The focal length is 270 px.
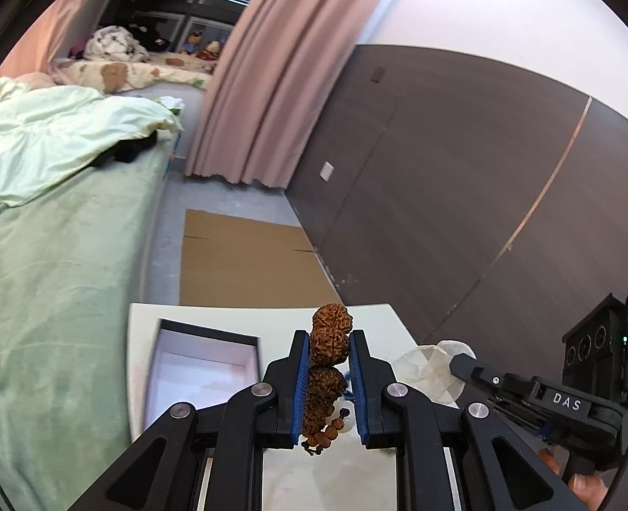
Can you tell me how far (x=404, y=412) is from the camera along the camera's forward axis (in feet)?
0.22

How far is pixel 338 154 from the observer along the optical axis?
138.3 cm

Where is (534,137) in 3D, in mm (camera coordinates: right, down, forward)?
(632, -356, 524)

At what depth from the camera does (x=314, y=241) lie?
1.47 m

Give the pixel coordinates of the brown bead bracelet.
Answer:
(329, 337)

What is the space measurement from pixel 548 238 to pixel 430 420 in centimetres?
72.4

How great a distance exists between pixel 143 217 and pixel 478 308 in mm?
869

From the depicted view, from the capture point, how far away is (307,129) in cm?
159.5

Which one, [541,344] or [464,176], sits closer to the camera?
[541,344]

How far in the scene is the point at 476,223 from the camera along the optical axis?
699mm

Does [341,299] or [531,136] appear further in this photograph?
[341,299]

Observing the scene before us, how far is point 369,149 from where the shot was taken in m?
1.17

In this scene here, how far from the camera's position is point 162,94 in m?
1.17

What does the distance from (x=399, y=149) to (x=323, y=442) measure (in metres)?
1.10

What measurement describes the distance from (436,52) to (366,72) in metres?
0.50

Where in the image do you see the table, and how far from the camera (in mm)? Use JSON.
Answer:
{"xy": [381, 314], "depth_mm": 475}

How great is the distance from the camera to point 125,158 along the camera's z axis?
0.54 m

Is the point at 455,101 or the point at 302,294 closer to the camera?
the point at 455,101

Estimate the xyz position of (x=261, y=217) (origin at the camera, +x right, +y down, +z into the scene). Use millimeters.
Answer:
(-305, -217, 1524)
